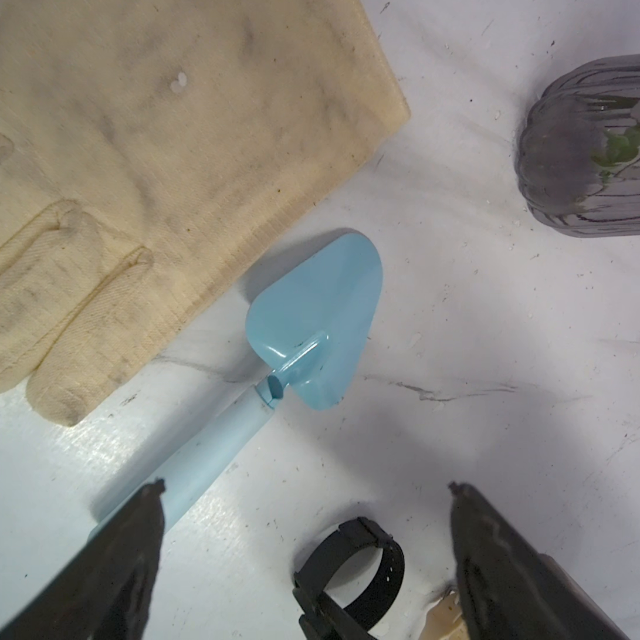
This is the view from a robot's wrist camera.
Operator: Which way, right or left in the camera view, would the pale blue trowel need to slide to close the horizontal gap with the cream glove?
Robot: left
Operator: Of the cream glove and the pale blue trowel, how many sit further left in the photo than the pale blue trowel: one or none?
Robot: one
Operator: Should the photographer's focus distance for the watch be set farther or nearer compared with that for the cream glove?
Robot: farther
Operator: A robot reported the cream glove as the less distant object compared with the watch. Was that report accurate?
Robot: yes
